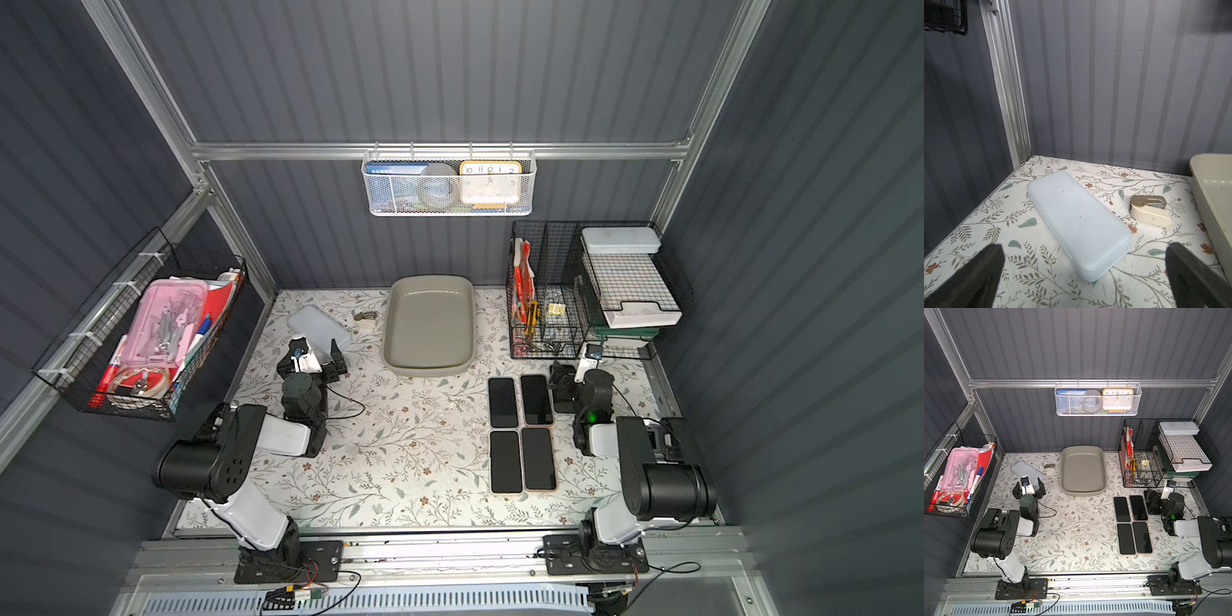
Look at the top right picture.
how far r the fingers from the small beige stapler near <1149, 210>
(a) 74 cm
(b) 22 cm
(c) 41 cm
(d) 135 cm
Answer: b
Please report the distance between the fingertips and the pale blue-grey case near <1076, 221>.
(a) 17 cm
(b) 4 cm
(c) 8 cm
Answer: a
